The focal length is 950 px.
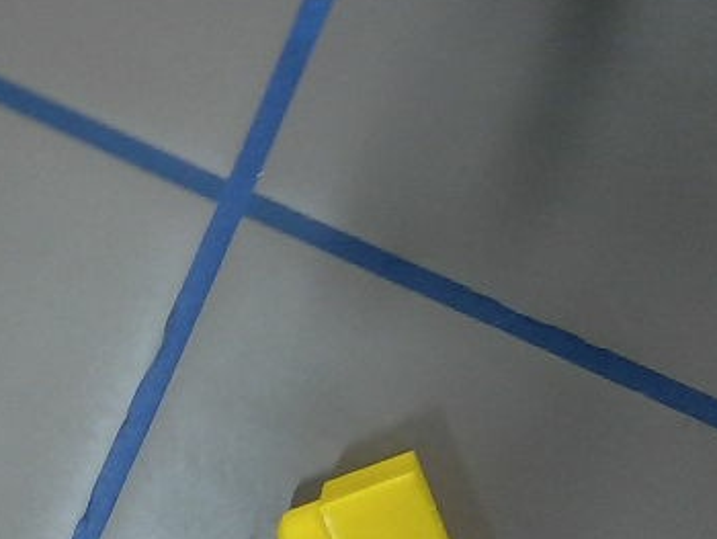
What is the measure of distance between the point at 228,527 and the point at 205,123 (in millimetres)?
156

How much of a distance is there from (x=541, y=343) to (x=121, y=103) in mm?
184

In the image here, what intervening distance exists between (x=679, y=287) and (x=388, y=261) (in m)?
0.110

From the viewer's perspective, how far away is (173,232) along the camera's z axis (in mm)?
364

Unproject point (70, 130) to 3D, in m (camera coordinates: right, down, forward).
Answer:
(-0.110, -0.053, 0.363)

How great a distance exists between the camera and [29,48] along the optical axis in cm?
36.1

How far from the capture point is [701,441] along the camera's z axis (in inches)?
14.25

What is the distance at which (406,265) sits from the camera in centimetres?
36.1

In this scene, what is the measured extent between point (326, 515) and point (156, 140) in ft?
0.504

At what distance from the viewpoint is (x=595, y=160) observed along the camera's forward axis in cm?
35.8

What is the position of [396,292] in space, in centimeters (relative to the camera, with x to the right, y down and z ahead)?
(1.4, 0.9, 36.2)

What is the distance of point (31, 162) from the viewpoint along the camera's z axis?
36.4 cm

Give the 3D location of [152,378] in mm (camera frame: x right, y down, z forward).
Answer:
(-80, 42, 367)

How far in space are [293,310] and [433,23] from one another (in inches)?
4.72

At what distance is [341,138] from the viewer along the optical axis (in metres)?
0.360

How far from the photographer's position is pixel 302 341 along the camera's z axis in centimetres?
36.4

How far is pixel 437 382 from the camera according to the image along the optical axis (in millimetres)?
364

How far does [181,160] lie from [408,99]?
0.089 metres
